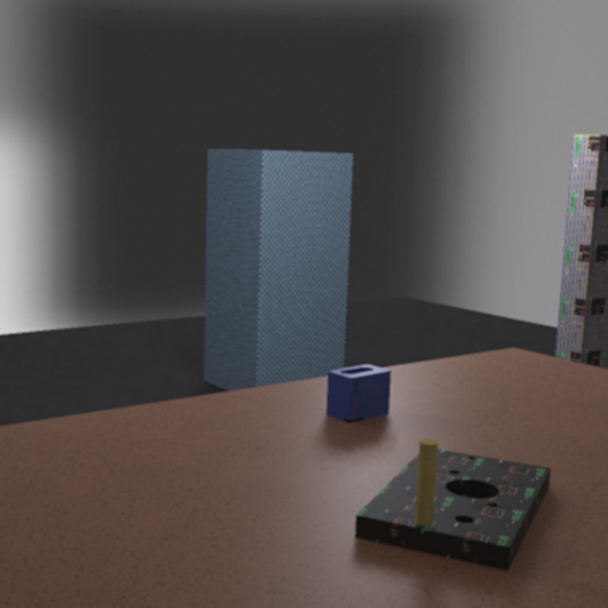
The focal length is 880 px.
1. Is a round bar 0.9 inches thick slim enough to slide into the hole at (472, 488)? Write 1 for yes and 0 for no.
1
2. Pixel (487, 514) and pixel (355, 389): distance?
about 12.0 inches
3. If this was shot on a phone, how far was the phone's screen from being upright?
about 9°
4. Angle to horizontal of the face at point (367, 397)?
about 90°
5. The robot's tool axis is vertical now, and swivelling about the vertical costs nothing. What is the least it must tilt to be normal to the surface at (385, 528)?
about 89°
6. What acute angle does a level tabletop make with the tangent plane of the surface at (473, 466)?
about 0°
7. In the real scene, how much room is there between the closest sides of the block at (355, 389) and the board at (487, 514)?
about 5.6 inches
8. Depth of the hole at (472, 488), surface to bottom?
about 0.6 inches
